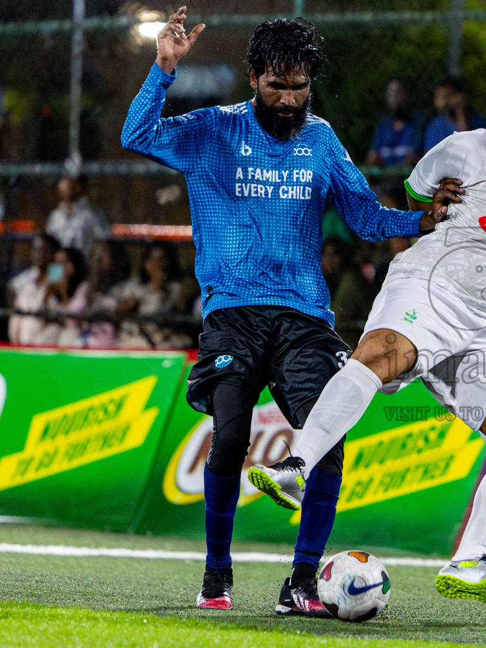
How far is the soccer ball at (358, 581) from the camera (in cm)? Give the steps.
Edge pixels: (317, 585), (390, 585)
Physical size ≈ 29.1 cm
Size in the image = 390 - 317 = 73 px
Focal length ≈ 2140 px
Distance = focal length × physical size / size in the image = 2140 × 29.1 / 73 = 853.1 cm
